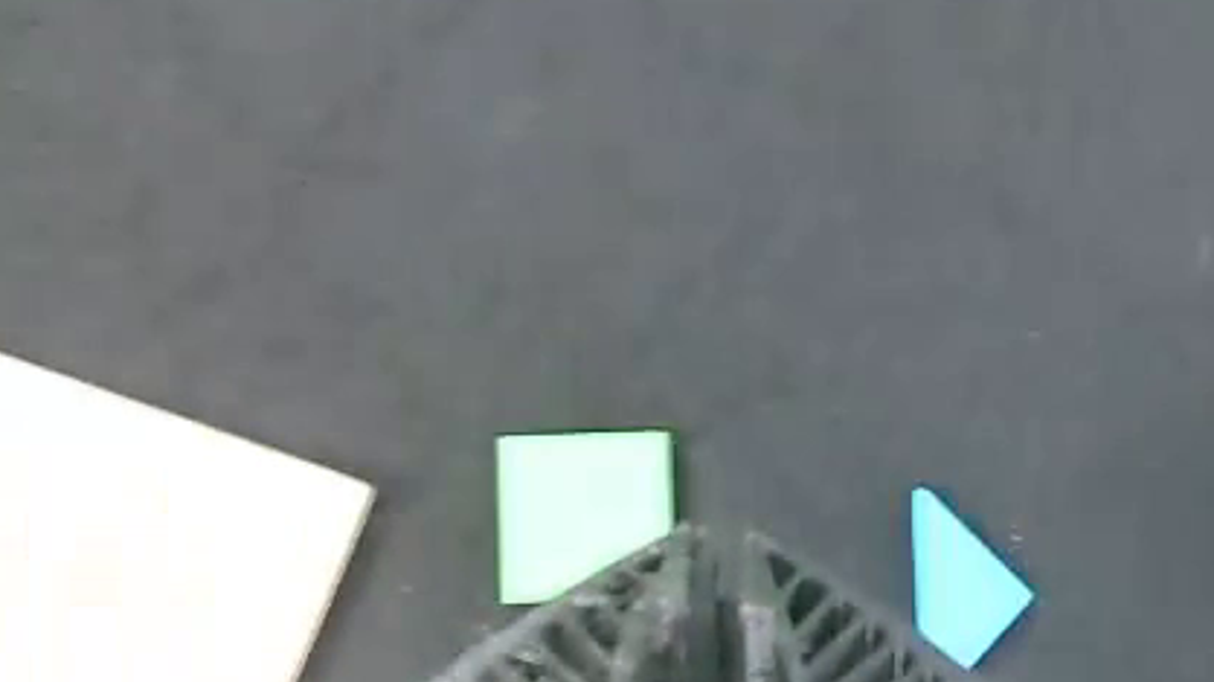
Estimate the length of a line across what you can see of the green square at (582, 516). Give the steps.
True span: about 3.7 cm
Endpoints: (499, 520), (670, 512)
Span in pixels = sqrt((670 - 499)^2 + (520 - 512)^2) = 171 px
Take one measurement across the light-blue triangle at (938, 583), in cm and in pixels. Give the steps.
True span: about 2.1 cm
Endpoints: (915, 607), (981, 541)
Span in pixels = sqrt((981 - 915)^2 + (607 - 541)^2) = 93 px
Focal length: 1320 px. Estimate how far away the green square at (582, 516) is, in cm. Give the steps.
Depth = focal length * true span / span in pixels = 1320 * 3.7 / 171 = 28.6 cm
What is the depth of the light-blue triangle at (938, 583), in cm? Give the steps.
Depth = focal length * true span / span in pixels = 1320 * 2.1 / 93 = 29.8 cm
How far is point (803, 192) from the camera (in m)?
0.306
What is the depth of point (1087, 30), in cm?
32.0
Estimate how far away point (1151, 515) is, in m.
0.309
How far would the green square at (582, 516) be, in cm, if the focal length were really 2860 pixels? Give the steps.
Depth = focal length * true span / span in pixels = 2860 * 3.7 / 171 = 61.9 cm
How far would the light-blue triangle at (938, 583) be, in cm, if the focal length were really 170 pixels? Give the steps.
Depth = focal length * true span / span in pixels = 170 * 2.1 / 93 = 3.8 cm
